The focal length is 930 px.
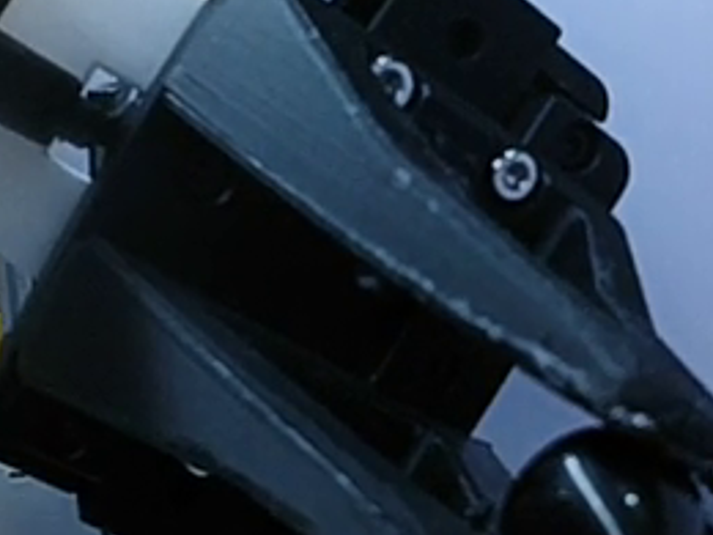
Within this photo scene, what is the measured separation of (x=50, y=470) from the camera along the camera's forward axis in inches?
5.28

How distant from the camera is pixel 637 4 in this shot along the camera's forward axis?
671 mm

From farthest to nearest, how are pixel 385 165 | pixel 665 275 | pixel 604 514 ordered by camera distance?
1. pixel 665 275
2. pixel 385 165
3. pixel 604 514

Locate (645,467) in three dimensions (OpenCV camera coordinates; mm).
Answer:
(21, 15, 64)

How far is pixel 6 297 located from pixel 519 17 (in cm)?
71.8

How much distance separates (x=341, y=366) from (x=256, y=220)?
0.024 metres

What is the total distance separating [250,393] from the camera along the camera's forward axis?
0.277 ft

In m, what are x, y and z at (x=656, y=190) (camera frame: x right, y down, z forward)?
(0.237, -0.062, 0.710)

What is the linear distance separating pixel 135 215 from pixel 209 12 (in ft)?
0.088

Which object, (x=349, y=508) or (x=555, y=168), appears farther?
(x=555, y=168)

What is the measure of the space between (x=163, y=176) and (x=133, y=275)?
1.9 centimetres

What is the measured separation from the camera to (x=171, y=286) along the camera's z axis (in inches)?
4.14

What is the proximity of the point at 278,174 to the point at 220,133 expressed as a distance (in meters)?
0.012

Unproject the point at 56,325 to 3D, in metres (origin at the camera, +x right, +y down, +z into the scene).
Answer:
(-0.037, 0.007, 0.110)

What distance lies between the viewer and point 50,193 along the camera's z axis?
0.135 metres

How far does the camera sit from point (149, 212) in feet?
0.385

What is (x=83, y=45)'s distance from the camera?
0.125 m

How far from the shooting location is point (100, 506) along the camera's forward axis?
0.136 m

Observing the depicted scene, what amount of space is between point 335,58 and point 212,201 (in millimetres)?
33

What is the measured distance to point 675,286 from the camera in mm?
731

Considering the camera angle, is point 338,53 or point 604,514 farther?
point 338,53

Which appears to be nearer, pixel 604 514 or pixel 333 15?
pixel 604 514

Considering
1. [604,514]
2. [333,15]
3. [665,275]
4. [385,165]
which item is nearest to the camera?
[604,514]
